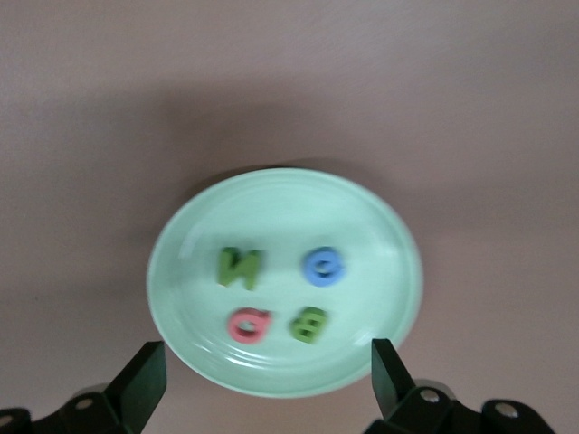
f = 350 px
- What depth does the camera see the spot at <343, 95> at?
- 22.8 centimeters.
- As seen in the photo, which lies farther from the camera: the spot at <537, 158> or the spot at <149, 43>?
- The spot at <537, 158>.
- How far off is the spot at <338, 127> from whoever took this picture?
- 23.5 centimeters.
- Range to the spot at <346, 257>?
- 26.9 centimeters.
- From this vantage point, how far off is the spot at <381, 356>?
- 13.1 centimeters.
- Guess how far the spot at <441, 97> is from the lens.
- 23.0 centimeters.
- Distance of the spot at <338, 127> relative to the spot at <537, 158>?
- 14.5 centimeters.
